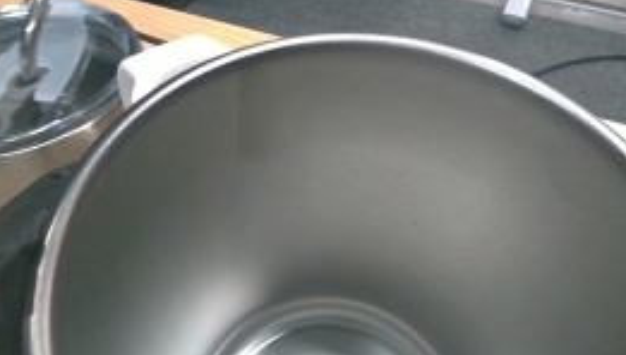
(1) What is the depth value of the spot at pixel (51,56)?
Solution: Close to 18.7 centimetres.
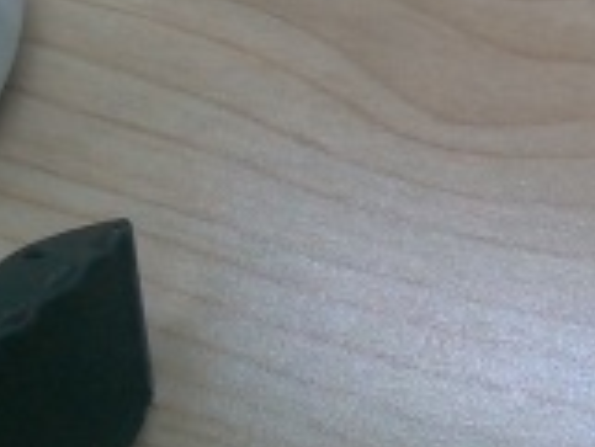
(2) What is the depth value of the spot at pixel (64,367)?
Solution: Close to 7.3 centimetres.
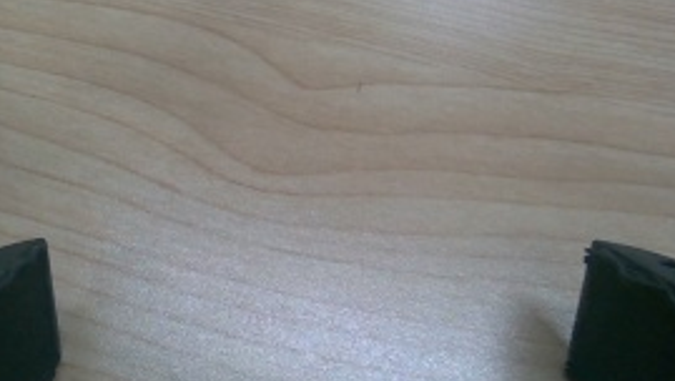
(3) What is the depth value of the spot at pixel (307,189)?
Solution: Close to 11.4 centimetres.
